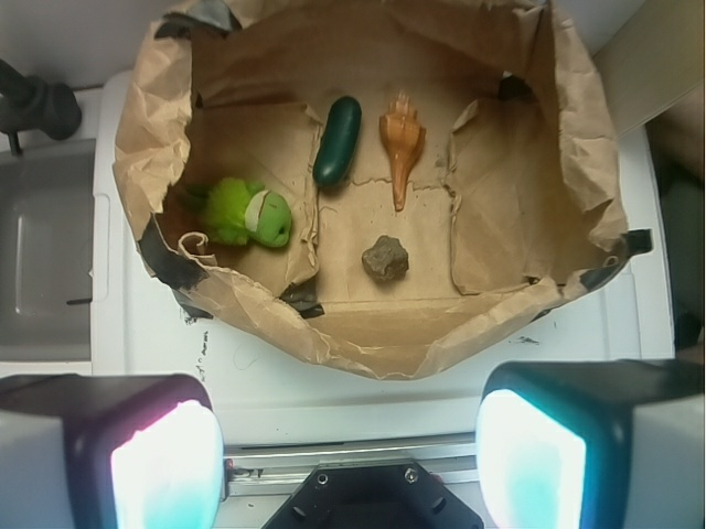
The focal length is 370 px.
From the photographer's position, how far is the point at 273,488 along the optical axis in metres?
0.257

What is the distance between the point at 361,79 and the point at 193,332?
0.759ft

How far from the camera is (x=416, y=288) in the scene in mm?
270

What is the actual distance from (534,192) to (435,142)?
8.4 centimetres

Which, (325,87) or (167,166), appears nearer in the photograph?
(167,166)

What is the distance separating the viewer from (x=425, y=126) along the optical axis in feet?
0.927

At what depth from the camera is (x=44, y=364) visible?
28.1cm

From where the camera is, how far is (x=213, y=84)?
0.254 m

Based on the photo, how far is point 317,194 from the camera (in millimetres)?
272

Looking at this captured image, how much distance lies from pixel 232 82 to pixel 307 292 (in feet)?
0.544

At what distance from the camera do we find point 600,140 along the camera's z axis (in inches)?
6.70

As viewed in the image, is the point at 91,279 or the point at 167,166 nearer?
the point at 167,166

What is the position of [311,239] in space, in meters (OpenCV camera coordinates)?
(-0.017, -0.022, 0.262)

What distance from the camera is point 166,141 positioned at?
0.540 ft

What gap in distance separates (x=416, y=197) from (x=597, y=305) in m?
0.163

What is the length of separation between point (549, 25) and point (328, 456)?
293 millimetres

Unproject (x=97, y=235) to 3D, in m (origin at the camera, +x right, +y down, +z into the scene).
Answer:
(-0.185, -0.027, 0.274)

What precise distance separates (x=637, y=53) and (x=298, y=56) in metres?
0.246

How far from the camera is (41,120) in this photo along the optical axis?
27.3 centimetres

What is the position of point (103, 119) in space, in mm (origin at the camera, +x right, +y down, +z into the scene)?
(-192, -124, 287)

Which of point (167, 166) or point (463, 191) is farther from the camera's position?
point (463, 191)
